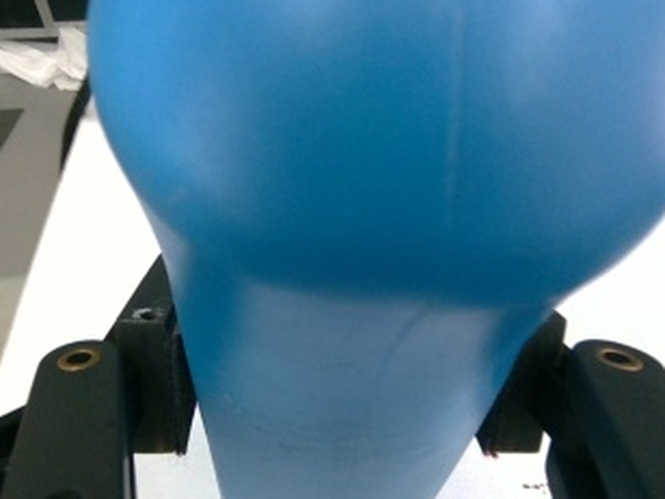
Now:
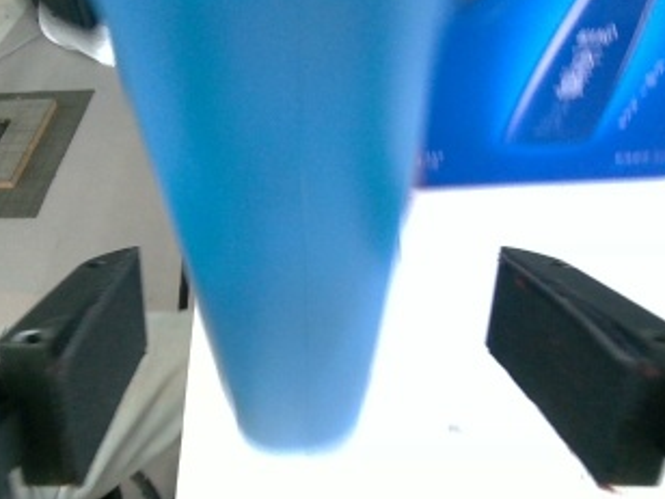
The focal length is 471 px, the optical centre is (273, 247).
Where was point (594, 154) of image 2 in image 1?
hidden
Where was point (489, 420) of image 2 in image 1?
hidden
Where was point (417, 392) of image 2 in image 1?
hidden
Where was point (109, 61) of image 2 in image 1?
[43, 83]
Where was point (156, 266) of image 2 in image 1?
hidden
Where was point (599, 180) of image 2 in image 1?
hidden
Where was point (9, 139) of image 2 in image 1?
out of view
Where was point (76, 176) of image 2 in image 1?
out of view
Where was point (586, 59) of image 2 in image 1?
out of view
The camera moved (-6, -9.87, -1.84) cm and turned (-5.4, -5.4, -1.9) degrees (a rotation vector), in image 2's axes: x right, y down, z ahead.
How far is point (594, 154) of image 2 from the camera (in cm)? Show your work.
Same point in image 1: hidden, so can't triangulate
Depth by eye ≈ 35.9 cm
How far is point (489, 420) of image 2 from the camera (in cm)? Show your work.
Same point in image 1: hidden, so can't triangulate
Depth by eye ≈ 27.8 cm
